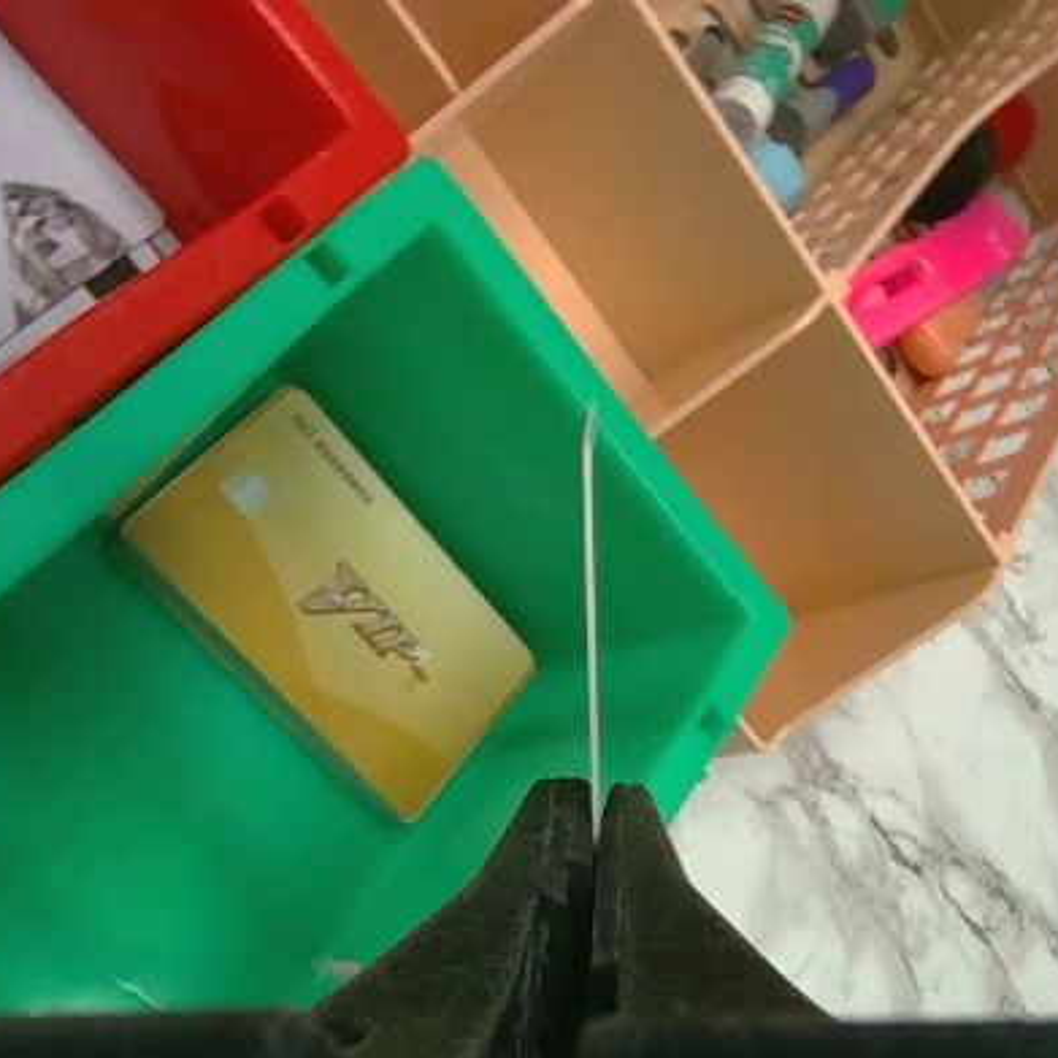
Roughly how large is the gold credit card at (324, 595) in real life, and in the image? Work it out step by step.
Physical span ≈ 8.9 cm
Endpoints: (201, 456), (466, 756)
Span in the image = √((466 − 201)² + (756 − 456)²) = 400 px
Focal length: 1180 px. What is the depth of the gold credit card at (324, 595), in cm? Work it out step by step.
Distance from the camera = focal length × physical span / span in the image = 1180 × 8.9 / 400 = 26.3 cm
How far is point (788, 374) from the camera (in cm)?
28.2
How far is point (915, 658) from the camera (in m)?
0.413
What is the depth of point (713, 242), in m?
0.268
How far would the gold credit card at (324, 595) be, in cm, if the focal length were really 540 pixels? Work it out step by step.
Distance from the camera = focal length × physical span / span in the image = 540 × 8.9 / 400 = 12.0 cm
